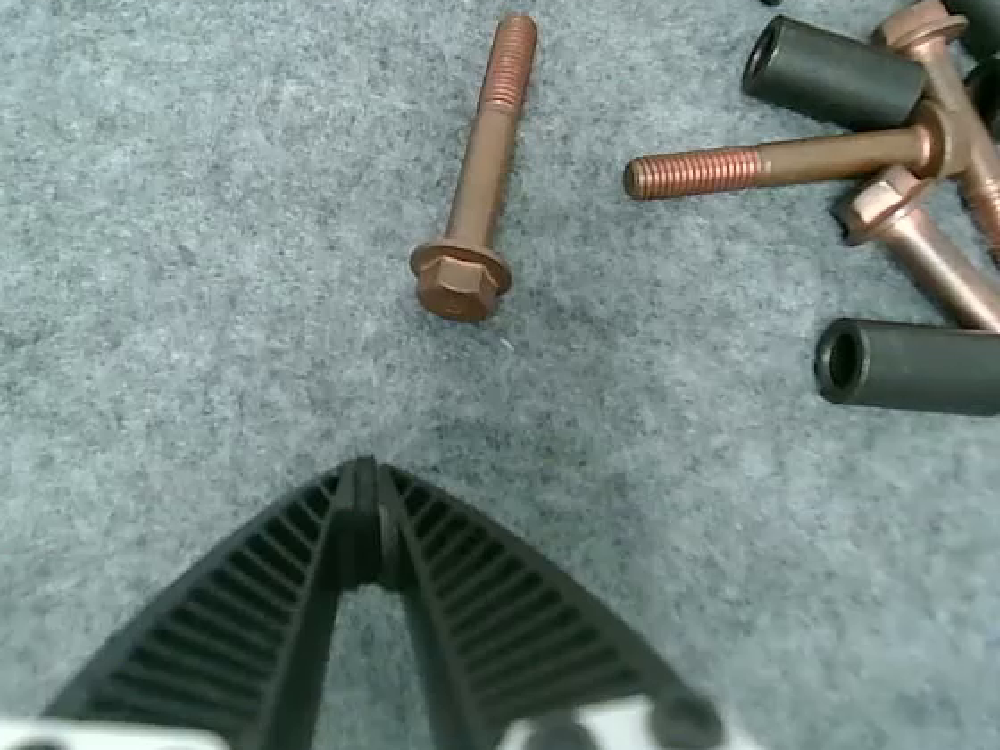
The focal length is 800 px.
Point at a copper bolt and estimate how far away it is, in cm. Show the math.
Location: (925, 147)
Opposite edges: (629, 163), (958, 137)
Size in the image = √((958 - 629)² + (163 - 137)²) = 330 px
Real size ≈ 7.2 cm
Distance = focal length × real size / size in the image = 800 × 7.2 / 330 = 17.5 cm
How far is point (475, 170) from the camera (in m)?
0.17
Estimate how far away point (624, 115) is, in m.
0.19
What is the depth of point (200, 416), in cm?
15.9
